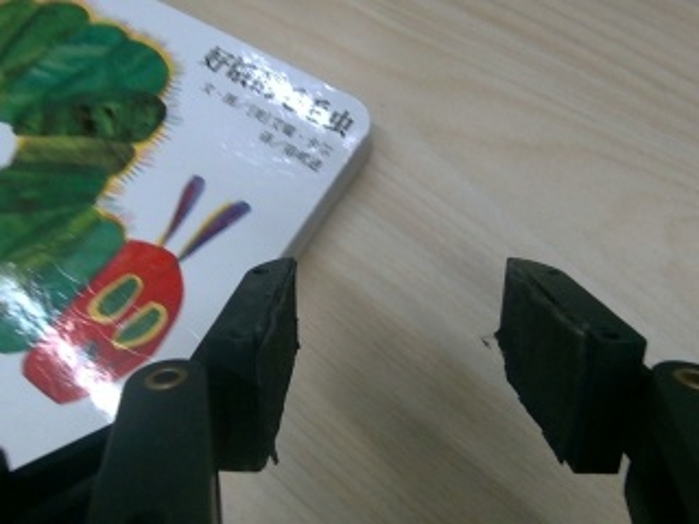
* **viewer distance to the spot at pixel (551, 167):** 14 cm
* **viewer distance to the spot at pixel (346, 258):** 14 cm
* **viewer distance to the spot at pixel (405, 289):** 13 cm
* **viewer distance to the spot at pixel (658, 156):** 14 cm
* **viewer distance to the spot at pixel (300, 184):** 13 cm
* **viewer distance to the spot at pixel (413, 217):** 14 cm
